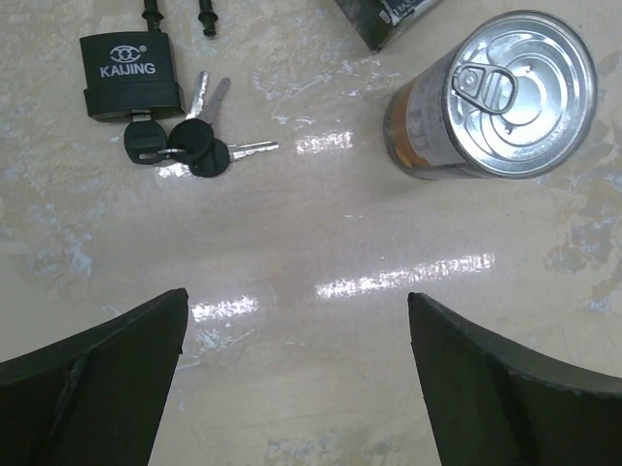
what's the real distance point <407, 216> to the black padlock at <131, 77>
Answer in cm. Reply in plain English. As the crow flies, point <407, 216> to the black padlock at <131, 77> is 20.7 centimeters.
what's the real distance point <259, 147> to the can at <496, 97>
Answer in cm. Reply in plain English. As the crow flies, point <259, 147> to the can at <496, 97> is 15.5 centimeters.
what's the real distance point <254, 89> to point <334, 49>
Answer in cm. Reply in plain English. As the crow flies, point <254, 89> to point <334, 49> is 6.3 centimeters.
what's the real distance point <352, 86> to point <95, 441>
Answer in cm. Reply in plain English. As the crow flies, point <352, 86> to point <95, 441> is 25.0 centimeters.
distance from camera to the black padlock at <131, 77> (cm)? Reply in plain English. From the lens, the black padlock at <131, 77> is about 22.7 centimeters away.
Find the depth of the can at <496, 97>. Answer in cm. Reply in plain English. As far as I can tell, the can at <496, 97> is 17.4 centimeters from the camera.
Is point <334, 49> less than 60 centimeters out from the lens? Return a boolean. true
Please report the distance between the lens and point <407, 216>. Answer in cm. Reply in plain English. The distance from the camera to point <407, 216> is 28.5 centimeters.
